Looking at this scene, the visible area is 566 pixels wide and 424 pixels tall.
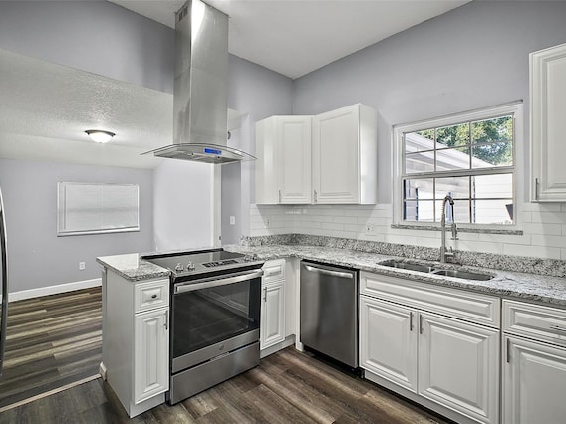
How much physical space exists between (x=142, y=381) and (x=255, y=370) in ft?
3.06

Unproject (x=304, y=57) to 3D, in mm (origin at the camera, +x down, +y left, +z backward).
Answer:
(-1633, -226, -3266)

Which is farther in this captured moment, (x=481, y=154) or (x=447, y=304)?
(x=481, y=154)

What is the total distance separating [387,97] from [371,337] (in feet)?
7.05

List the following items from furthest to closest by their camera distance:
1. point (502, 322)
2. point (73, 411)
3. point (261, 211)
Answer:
point (261, 211) > point (73, 411) > point (502, 322)

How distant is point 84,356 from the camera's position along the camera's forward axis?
2844 mm

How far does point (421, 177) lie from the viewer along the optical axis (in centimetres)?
276

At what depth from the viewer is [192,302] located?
87.9 inches

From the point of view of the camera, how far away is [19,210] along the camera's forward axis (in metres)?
4.55

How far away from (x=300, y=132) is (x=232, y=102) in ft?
2.51

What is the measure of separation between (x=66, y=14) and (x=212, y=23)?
101cm

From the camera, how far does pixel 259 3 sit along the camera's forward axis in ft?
7.92

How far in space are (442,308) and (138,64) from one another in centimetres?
288

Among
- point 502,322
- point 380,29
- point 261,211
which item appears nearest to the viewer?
point 502,322

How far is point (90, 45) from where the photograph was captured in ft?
7.38

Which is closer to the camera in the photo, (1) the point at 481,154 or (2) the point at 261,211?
(1) the point at 481,154

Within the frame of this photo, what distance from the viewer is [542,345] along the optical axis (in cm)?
159

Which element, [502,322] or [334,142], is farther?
[334,142]

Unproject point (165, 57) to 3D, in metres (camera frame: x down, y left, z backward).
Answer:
(-1.33, 1.01, -2.67)

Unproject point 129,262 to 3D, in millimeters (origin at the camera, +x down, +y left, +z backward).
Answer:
(372, 1139, -2304)

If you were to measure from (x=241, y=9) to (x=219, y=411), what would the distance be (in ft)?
9.82

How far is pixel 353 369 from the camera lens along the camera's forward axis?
8.24ft

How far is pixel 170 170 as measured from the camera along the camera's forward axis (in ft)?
18.3
